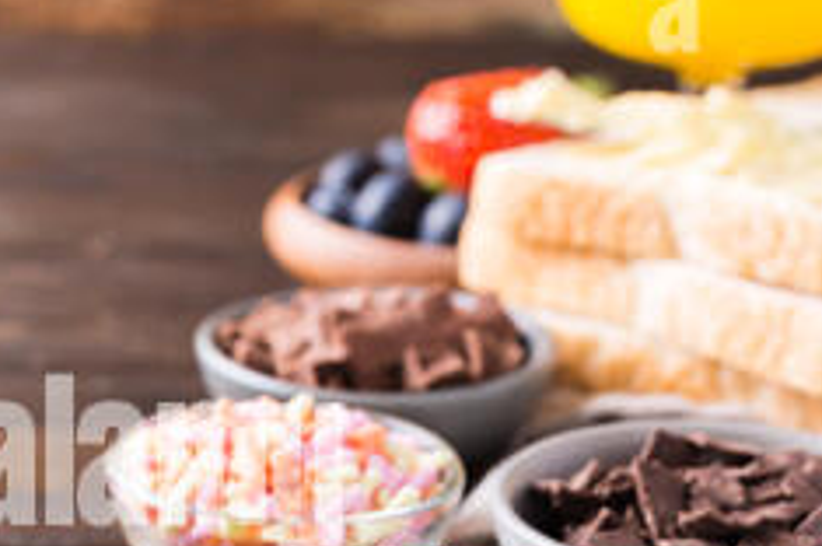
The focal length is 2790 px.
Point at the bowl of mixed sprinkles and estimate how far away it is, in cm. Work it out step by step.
Location: (274, 491)
Edge pixels: (117, 505), (463, 474)
Size in pixels = √((463 − 117)² + (505 − 474)²) = 347 px
Physical size ≈ 8.1 cm
Depth = focal length × physical size ÷ size in pixels = 2790 × 8.1 ÷ 347 = 65.1 cm
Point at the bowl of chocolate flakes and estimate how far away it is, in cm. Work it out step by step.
Location: (386, 358)
Edge pixels: (194, 337), (547, 376)
Size in pixels = √((547 − 194)² + (376 − 337)²) = 355 px
Physical size ≈ 9.4 cm
Depth = focal length × physical size ÷ size in pixels = 2790 × 9.4 ÷ 355 = 73.9 cm
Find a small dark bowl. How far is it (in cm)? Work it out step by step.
Location: (431, 411)
Edge pixels: (197, 362), (533, 404)
Size in pixels = √((533 − 197)² + (404 − 362)²) = 339 px
Physical size ≈ 8.8 cm
Depth = focal length × physical size ÷ size in pixels = 2790 × 8.8 ÷ 339 = 72.4 cm
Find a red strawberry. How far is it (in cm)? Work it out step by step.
Location: (463, 127)
Edge pixels: (411, 162), (540, 71)
Size in pixels = √((540 − 411)² + (162 − 71)²) = 158 px
Physical size ≈ 4.8 cm
Depth = focal length × physical size ÷ size in pixels = 2790 × 4.8 ÷ 158 = 84.8 cm
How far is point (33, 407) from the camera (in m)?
0.792
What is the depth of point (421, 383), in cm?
72.5
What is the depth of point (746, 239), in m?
0.736
